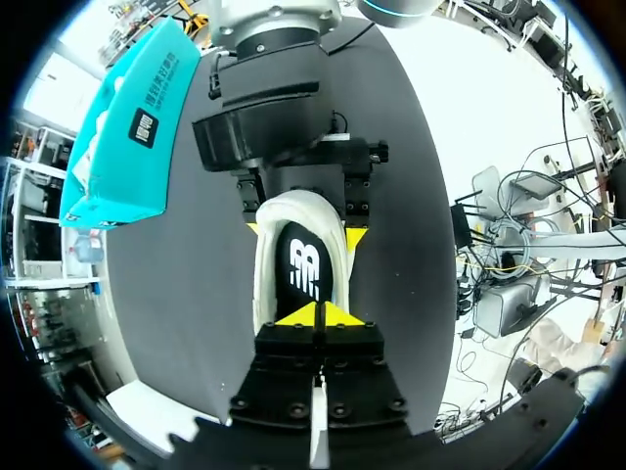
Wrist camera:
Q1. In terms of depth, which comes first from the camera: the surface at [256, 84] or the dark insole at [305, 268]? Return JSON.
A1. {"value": "surface at [256, 84]"}

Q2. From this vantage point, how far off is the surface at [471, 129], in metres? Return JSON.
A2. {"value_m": 0.904}

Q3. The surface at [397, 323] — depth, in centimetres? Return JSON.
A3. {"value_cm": 21.8}

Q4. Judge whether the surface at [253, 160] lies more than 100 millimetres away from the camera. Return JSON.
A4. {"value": false}

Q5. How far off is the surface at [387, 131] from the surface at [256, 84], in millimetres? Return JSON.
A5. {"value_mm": 193}

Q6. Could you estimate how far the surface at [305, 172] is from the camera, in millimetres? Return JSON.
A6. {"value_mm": 243}

